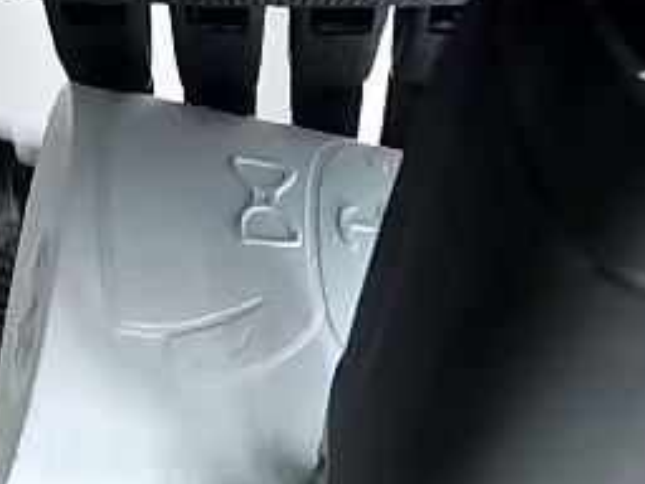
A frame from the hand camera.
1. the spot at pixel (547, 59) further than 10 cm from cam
nope
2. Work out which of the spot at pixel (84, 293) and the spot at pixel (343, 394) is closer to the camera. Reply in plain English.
The spot at pixel (343, 394) is nearer.
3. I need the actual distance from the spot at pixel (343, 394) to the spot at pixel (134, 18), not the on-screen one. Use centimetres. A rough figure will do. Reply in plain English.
Around 8 cm.
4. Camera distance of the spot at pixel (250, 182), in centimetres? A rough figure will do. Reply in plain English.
I'd say 12 cm.
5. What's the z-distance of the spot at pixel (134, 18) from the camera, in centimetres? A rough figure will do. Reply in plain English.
Roughly 12 cm from the viewpoint.
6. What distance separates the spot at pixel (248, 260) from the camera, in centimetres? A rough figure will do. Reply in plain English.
It's roughly 12 cm from the lens.
